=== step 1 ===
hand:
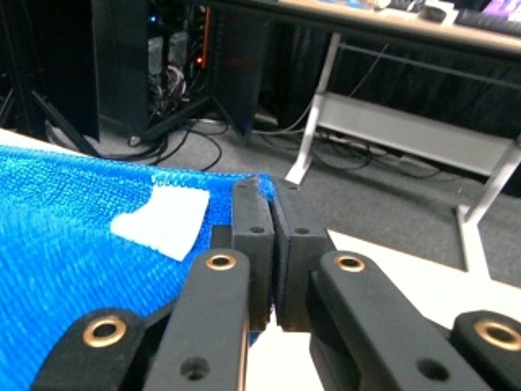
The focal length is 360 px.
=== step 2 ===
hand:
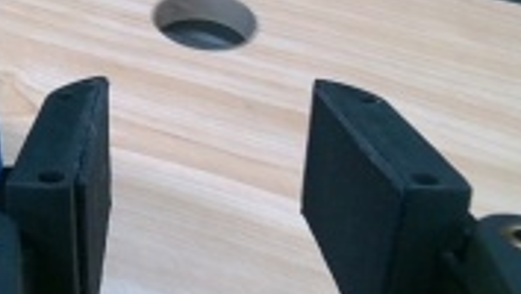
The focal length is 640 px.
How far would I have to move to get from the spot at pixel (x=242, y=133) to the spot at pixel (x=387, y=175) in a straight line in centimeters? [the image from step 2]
Just about 17 cm.
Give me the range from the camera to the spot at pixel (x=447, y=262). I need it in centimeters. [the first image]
Around 133 cm.
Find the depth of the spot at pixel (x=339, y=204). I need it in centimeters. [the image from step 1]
The depth is 151 cm.
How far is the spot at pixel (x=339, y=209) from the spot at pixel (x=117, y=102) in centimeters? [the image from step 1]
I'd say 104 cm.
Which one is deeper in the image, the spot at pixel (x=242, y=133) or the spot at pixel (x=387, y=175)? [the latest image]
The spot at pixel (x=242, y=133) sits farther back.
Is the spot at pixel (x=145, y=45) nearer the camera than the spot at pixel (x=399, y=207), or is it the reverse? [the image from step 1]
The spot at pixel (x=145, y=45), I think.
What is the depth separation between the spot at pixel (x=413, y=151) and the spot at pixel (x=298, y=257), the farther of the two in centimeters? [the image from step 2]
13 cm.
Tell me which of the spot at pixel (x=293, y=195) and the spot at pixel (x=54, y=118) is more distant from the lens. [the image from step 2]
I'd go with the spot at pixel (x=293, y=195).
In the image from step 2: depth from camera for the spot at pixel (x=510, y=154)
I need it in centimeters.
It's roughly 27 cm from the lens.
